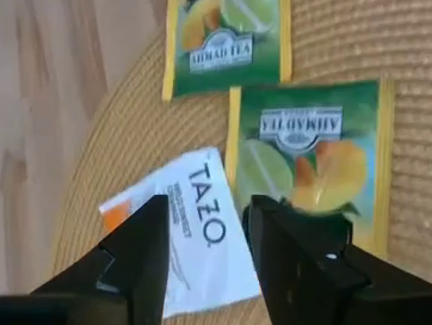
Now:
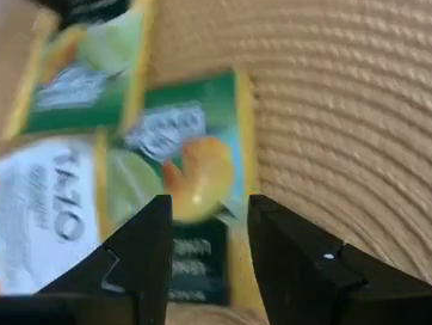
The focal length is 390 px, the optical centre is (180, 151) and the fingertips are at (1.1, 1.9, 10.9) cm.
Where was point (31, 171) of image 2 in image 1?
[169, 189]
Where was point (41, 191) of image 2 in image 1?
[181, 205]
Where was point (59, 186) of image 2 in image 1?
[199, 198]
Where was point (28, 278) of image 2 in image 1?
[181, 287]
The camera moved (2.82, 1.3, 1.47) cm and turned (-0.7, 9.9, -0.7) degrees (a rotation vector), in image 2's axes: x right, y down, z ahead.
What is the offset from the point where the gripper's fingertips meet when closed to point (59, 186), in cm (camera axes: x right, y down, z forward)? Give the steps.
Match in image 1: (199, 198)
Lens distortion: small
Without the rotation = (199, 198) rotated by (0.7, -9.9, 0.7) degrees = (131, 193)
Parallax in x = 131 − 59 = 72 px
Pixels from centre = 131 − 180 = -49 px
Depth = (focal length × move right − pixels from centre × move ahead) ÷ parallax = (390 × 2.82 − (-49) × 1.47) ÷ 72 = (1099.8 − (-72.03)) ÷ 72 = 1171.83 ÷ 72 = 16.3 cm
Right of the camera = (x − centre x) × depth ÷ focal length = (59 − 180) × 16.3 ÷ 390 = -5.1 cm
Down from the camera = (y − centre y) × depth ÷ focal length = (186 − 151) × 16.3 ÷ 390 = 1.5 cm
Offset = (right, down, depth) − fingertips = (-5.1, 1.5, 16.3) − (1.1, 1.9, 10.9) = (-6.2, -0.4, 5.4) cm
Is that point where the fingertips would close? no
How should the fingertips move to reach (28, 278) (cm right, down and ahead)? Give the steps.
Match in image 1: (181, 287)
Lens distortion: small
Without the rotation = (181, 287) rotated by (0.7, -9.9, 0.7) degrees = (111, 283)
Parallax in x = 111 − 28 = 83 px
Pixels from centre = 111 − 180 = -69 px
Depth = (focal length × move right − pixels from centre × move ahead) ÷ parallax = (390 × 2.82 − (-69) × 1.47) ÷ 83 = (1099.8 − (-101.43)) ÷ 83 = 1201.23 ÷ 83 = 14.5 cm
Right of the camera = (x − centre x) × depth ÷ focal length = (28 − 180) × 14.5 ÷ 390 = -5.7 cm
Down from the camera = (y − centre y) × depth ÷ focal length = (278 − 151) × 14.5 ÷ 390 = 4.7 cm
Offset = (right, down, depth) − fingertips = (-5.7, 4.7, 14.5) − (1.1, 1.9, 10.9) = (-6.8, 2.8, 3.6) cm
Is that point where the fingertips would close? no
